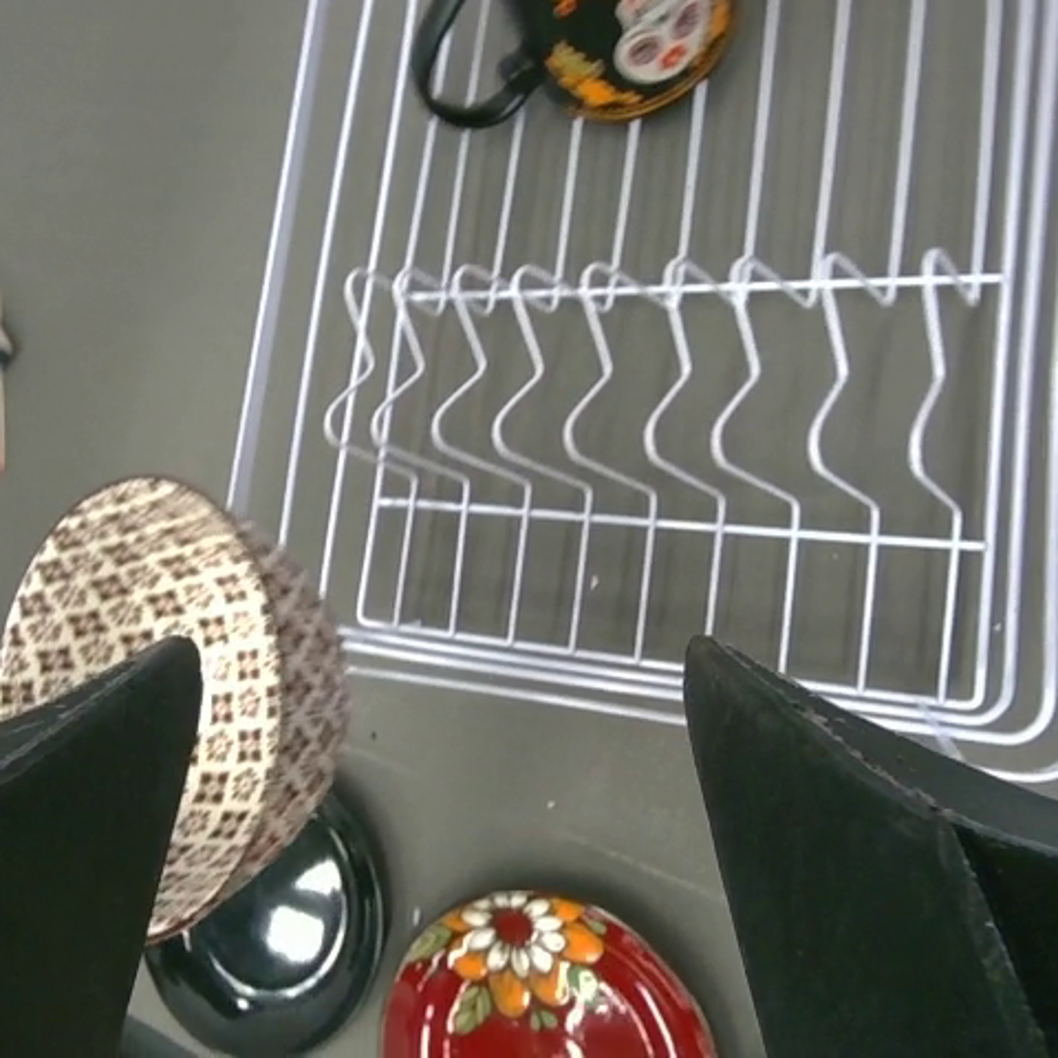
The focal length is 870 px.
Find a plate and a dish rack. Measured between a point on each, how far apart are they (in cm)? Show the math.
Plate: at (538, 975), depth ~ 39.1 cm
Dish rack: at (754, 364), depth ~ 39.4 cm
Gap across the image ~ 29.6 cm
Depth gap = 39.4 - 39.1 = 0.3 cm
Distance = sqrt(gap across the image**2 + depth gap**2) = sqrt(29.6**2 + 0.3**2) = 29.6 cm
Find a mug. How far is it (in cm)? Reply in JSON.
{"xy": [618, 56], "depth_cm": 37.5}
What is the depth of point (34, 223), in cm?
59.5
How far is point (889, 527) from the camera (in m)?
0.37
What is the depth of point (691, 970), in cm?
37.4
